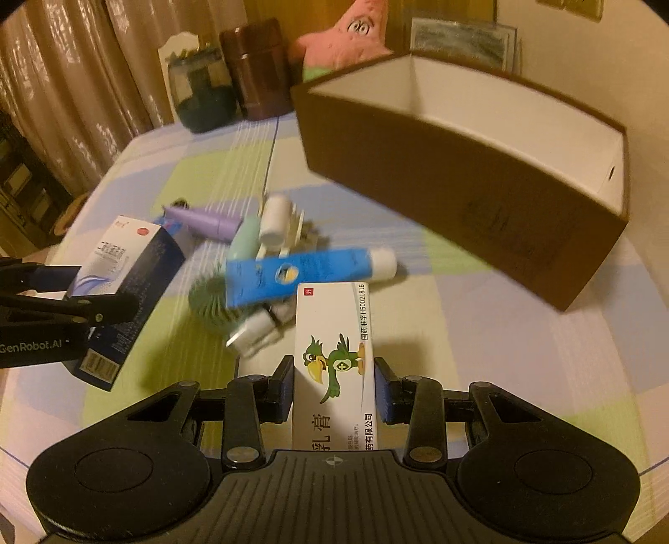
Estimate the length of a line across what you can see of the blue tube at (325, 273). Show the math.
Real size ≈ 13.9 cm
Opposite edges: (226, 284), (396, 266)
Apparent size = sqrt((396 - 226)^2 + (284 - 266)^2) = 171 px
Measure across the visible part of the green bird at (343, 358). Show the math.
Real size ≈ 2.6 cm
Opposite edges: (309, 373), (364, 350)
Apparent size = sqrt((364 - 309)^2 + (373 - 350)^2) = 60 px
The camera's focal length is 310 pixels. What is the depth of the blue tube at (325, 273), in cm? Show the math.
Depth = focal length * real size / apparent size = 310 * 13.9 / 171 = 25.2 cm
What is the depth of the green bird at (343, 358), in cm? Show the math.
Depth = focal length * real size / apparent size = 310 * 2.6 / 60 = 13.4 cm
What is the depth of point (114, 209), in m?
0.412
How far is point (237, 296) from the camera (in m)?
0.235
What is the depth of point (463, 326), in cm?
23.7
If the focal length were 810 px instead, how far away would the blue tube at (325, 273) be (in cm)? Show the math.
Depth = focal length * real size / apparent size = 810 * 13.9 / 171 = 65.8 cm
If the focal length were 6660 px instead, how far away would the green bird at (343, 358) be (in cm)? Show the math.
Depth = focal length * real size / apparent size = 6660 * 2.6 / 60 = 288.6 cm
